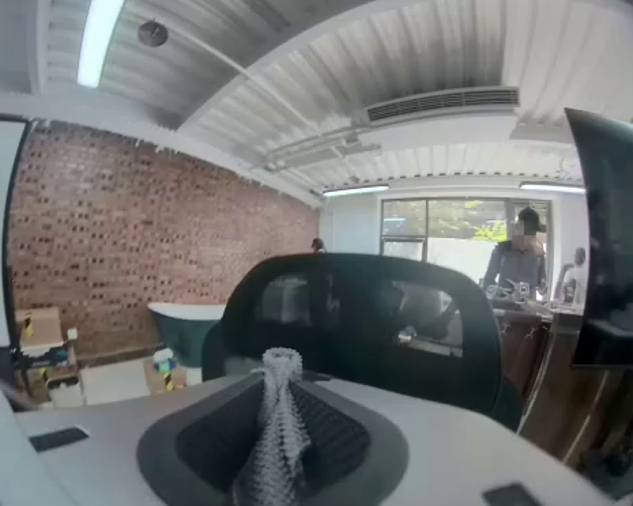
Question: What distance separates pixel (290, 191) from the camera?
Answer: 3.87m.

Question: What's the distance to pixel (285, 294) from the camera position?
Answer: 0.27m.

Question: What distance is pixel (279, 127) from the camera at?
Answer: 2.39m.

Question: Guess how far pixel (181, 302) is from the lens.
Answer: 2.05m.

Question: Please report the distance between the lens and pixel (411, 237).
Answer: 3.99m.

